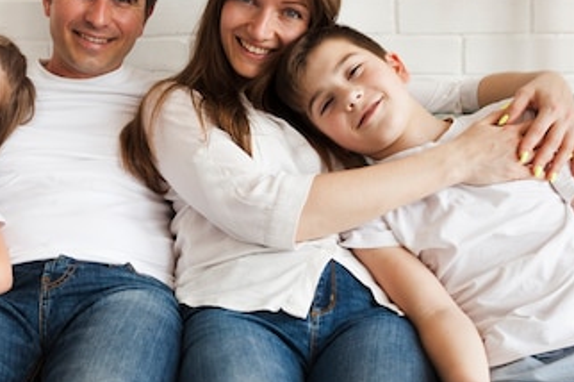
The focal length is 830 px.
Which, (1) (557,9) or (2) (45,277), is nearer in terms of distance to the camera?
(2) (45,277)

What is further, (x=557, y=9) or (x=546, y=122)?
(x=557, y=9)

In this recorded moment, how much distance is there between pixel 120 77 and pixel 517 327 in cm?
91

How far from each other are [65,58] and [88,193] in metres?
0.35

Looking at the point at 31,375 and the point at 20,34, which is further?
the point at 20,34

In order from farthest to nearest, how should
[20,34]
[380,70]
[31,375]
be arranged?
[20,34] → [380,70] → [31,375]

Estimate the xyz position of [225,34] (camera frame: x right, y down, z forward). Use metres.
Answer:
(-0.12, -0.29, 1.57)

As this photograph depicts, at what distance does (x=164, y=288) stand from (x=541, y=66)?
1156 millimetres

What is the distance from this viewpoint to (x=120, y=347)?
1170 millimetres

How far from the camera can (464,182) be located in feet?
4.63

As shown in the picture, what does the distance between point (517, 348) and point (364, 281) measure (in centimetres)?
25

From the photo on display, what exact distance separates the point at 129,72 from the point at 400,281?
741 mm

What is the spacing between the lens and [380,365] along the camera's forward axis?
1.20 m

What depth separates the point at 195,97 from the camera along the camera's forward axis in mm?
1472

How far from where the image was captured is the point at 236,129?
1419 millimetres

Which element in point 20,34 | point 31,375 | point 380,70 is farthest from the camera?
point 20,34

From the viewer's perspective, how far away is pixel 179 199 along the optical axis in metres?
1.54

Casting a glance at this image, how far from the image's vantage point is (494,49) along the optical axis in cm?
206

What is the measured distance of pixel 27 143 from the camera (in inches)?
61.6

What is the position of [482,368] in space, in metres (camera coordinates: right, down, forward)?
(0.27, 0.25, 1.21)

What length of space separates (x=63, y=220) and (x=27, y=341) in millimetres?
259

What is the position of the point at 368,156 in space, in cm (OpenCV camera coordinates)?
(14, -6, 154)

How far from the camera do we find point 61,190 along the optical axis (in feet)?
4.86
